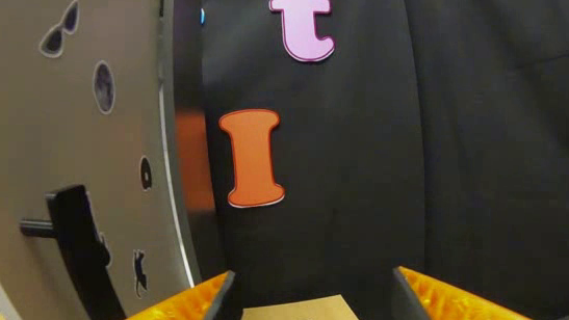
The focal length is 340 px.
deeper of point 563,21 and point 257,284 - point 257,284
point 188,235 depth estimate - 47.1 cm
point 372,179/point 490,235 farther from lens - point 372,179
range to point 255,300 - 107.2 cm
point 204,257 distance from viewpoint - 55.2 cm
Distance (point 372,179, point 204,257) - 68.2 cm
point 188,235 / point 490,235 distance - 83.3 cm
